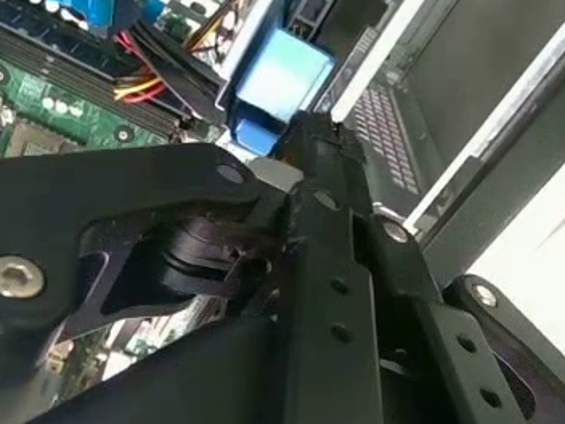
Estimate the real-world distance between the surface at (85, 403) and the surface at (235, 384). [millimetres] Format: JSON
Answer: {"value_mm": 18}
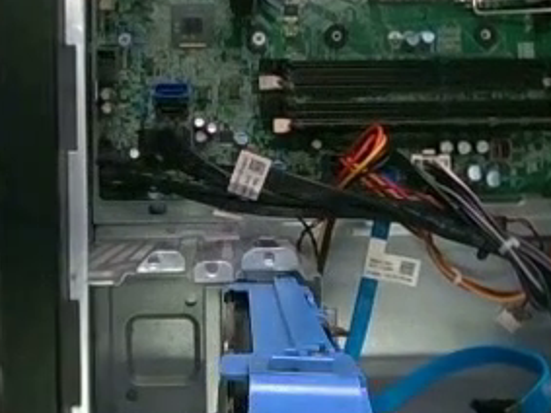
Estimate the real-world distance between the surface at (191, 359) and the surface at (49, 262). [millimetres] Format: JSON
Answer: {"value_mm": 188}
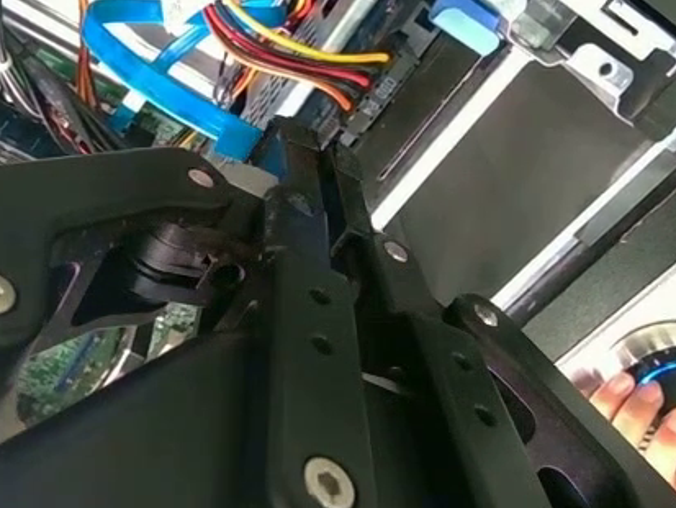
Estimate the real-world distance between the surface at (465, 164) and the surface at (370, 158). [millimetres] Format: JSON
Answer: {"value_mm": 112}
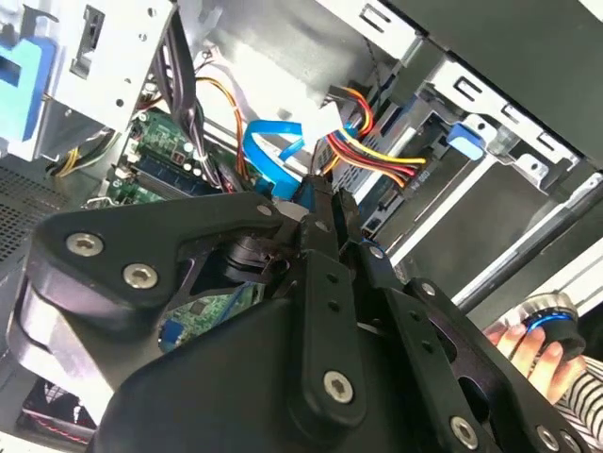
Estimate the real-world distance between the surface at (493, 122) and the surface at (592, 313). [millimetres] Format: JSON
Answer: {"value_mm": 659}
